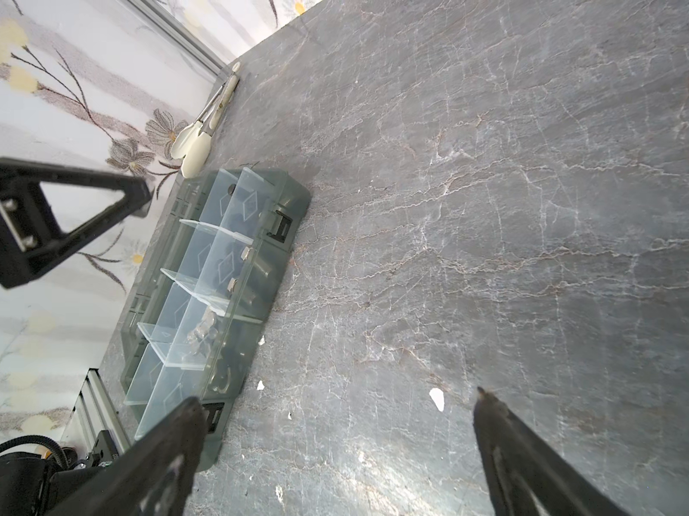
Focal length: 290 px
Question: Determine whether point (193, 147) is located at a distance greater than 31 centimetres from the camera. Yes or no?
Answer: Yes.

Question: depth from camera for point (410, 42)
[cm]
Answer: 30.6 centimetres.

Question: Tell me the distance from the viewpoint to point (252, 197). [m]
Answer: 0.341 metres.

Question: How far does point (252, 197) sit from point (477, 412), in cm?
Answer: 31.3 centimetres.

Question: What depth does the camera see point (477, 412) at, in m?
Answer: 0.090 metres.

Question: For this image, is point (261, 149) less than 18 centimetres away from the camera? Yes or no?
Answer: No.

